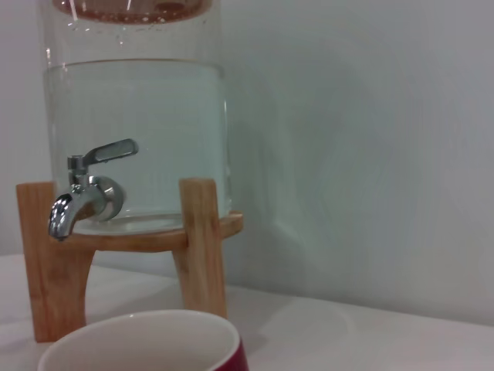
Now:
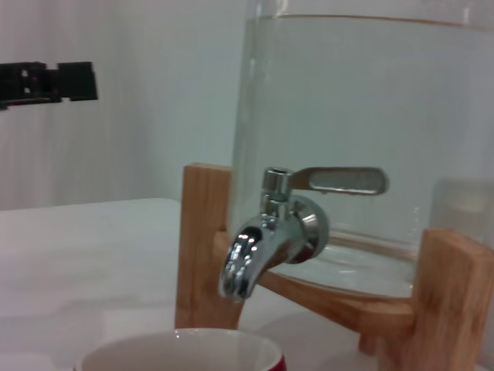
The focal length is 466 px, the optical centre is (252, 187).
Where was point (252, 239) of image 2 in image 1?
[64, 202]
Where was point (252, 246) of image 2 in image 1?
[65, 206]
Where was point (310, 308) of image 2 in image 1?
[122, 250]
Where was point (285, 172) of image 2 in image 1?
[81, 156]
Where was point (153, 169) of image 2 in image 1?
out of view
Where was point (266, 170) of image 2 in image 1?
[68, 157]
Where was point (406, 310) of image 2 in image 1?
[181, 232]
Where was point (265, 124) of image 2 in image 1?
[67, 136]
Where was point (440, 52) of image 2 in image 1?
[165, 75]
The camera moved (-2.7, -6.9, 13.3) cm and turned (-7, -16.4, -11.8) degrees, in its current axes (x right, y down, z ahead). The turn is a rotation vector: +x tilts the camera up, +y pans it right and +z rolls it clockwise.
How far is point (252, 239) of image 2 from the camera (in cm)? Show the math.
Match in image 1: (64, 202)
Lens distortion: small
Corrected for the turn = (64, 202) rotated by (7, 16.4, 11.8) degrees = (212, 123)
Disparity in y = 123 - 239 = -116 px
Pixels from centre = 123 - 187 = -64 px
Depth = (focal length * move down - pixels from centre * move ahead) / disparity = (466 * (-6.9) - (-64) * 13.3) / (-116) = (-3215.4 - (-851.2)) / (-116) = -2364.2 / (-116) = 20.4 cm
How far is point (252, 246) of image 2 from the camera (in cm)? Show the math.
Match in image 1: (65, 206)
Lens distortion: small
Corrected for the turn = (65, 206) rotated by (7, 16.4, 11.8) degrees = (212, 127)
Disparity in y = 127 - 246 = -119 px
Pixels from centre = 127 - 187 = -60 px
Depth = (focal length * move down - pixels from centre * move ahead) / disparity = (466 * (-6.9) - (-60) * 13.3) / (-119) = (-3215.4 - (-798)) / (-119) = -2417.4 / (-119) = 20.3 cm
